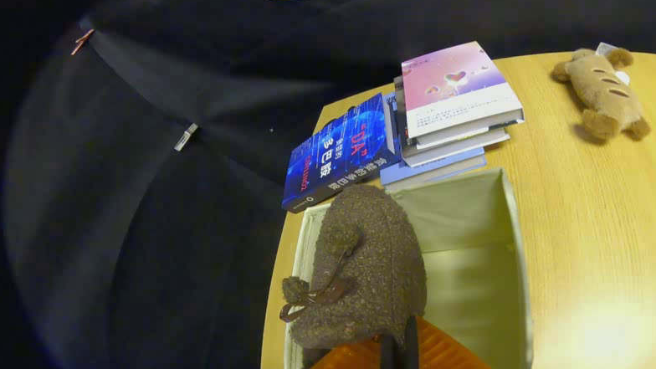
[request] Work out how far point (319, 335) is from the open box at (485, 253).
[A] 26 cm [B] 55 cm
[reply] [A]
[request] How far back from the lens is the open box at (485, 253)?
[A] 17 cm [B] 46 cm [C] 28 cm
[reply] [C]
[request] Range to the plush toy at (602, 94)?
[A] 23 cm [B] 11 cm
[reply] [A]
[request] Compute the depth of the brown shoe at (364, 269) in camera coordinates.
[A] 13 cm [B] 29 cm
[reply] [A]
